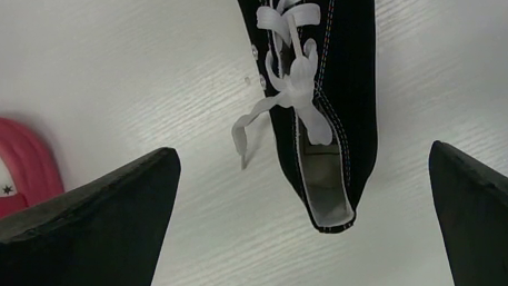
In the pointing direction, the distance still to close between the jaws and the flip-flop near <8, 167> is 0.072 m.
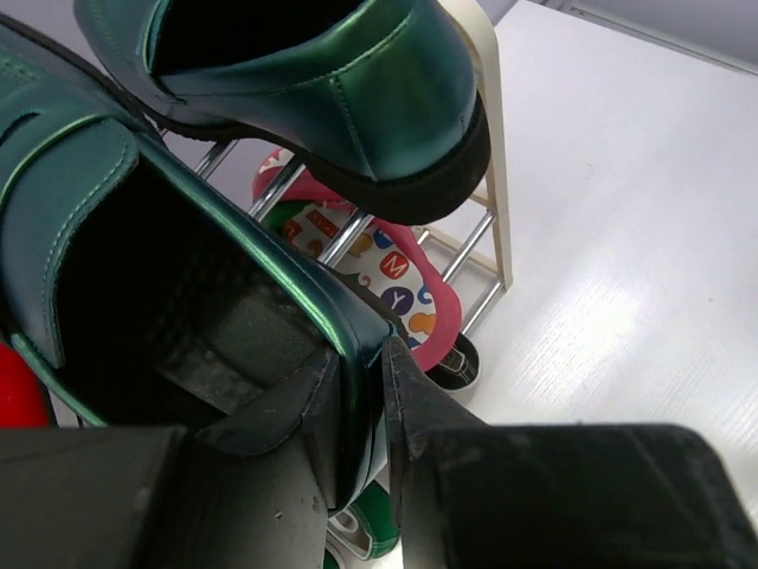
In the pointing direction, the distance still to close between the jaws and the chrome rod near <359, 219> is 0.099 m.
